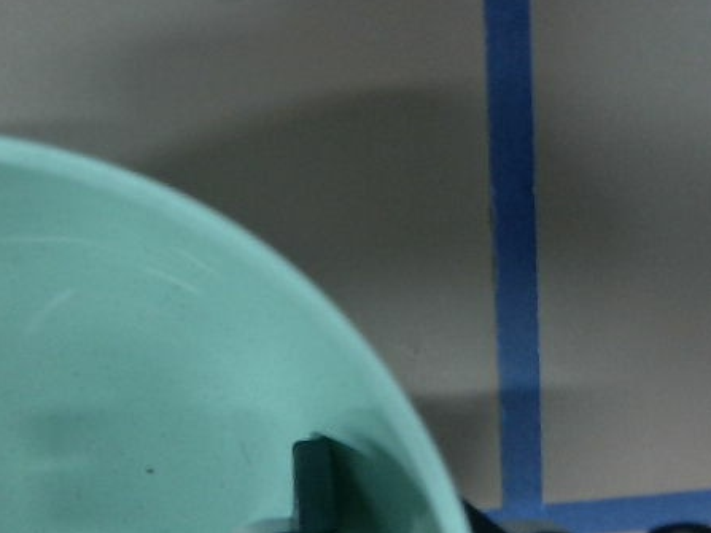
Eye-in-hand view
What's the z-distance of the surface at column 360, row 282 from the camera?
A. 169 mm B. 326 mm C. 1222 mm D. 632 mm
A
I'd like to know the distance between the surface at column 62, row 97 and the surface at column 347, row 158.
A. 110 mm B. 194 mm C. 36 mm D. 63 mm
D
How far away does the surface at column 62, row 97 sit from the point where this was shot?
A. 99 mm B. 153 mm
B
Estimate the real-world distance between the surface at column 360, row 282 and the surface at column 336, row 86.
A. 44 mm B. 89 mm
A
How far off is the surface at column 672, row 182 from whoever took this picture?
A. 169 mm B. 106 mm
A
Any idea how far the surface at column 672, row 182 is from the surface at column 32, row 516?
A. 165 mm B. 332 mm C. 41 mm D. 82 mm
A
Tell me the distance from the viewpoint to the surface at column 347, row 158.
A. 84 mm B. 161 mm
B
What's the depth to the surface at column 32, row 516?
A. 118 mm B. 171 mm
B
